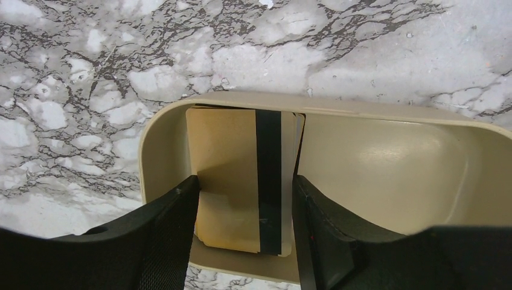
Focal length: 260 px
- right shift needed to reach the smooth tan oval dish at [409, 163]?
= Yes
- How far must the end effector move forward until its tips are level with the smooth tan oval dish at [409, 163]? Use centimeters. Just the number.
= 1.1
